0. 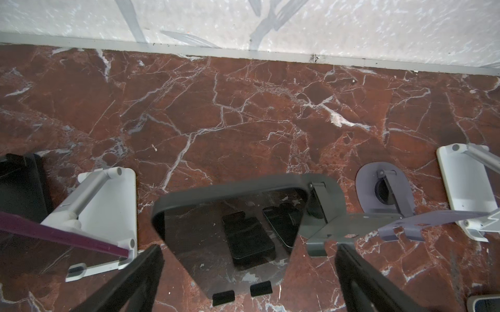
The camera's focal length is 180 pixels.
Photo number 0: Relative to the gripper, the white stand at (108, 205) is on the left.
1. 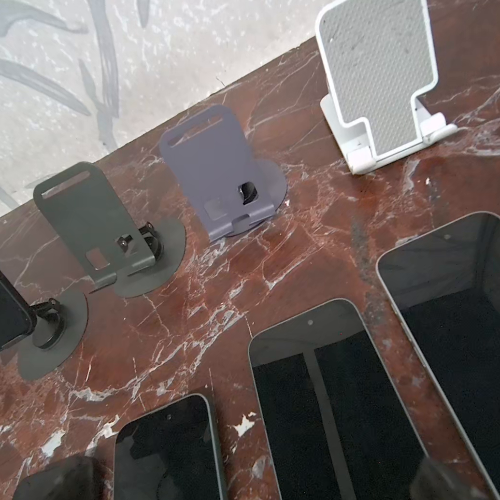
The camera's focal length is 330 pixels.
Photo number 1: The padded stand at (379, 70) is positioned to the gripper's right.
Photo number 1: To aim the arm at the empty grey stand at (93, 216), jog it 11.2 centimetres to the left and 2.3 centimetres up.
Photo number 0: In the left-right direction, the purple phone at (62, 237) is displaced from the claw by 12.8 centimetres to the left.
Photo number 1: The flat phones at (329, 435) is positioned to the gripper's right.
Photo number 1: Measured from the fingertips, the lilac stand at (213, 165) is 19.4 centimetres away.
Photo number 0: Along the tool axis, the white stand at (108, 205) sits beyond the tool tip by 10.7 centimetres.
